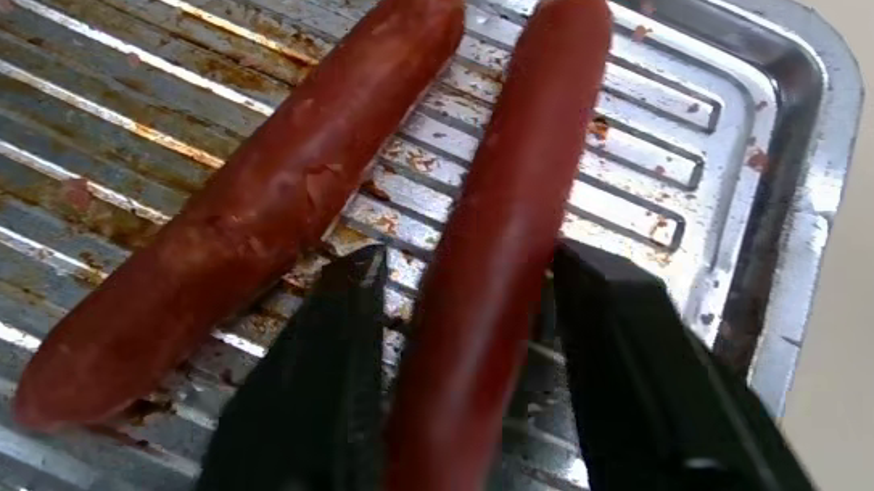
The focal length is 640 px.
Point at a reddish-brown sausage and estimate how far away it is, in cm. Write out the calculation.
Pixel: (274, 198)
Endpoints: (44, 427), (463, 5)
Apparent size = √((463 - 44)² + (427 - 5)²) = 595 px
True size ≈ 9.5 cm
Distance = focal length × true size / apparent size = 640 × 9.5 / 595 = 10.2 cm
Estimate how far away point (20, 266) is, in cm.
10.3
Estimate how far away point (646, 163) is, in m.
0.123
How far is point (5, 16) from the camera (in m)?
0.118
